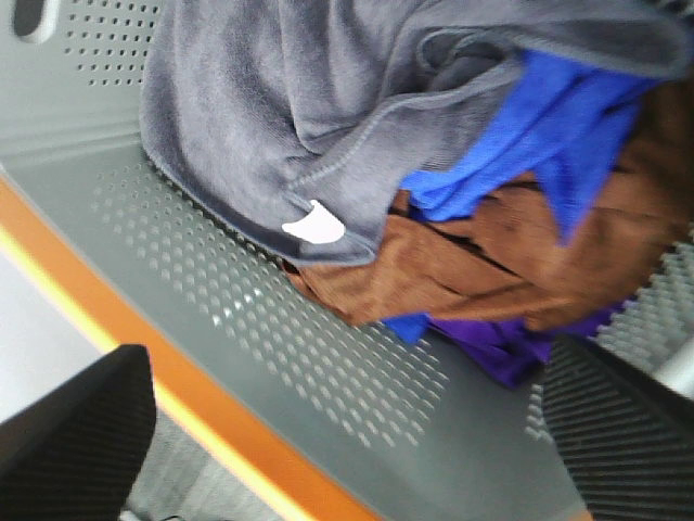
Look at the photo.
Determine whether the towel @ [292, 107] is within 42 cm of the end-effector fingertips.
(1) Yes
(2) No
(1)
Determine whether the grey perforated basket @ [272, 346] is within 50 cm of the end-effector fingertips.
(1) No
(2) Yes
(2)
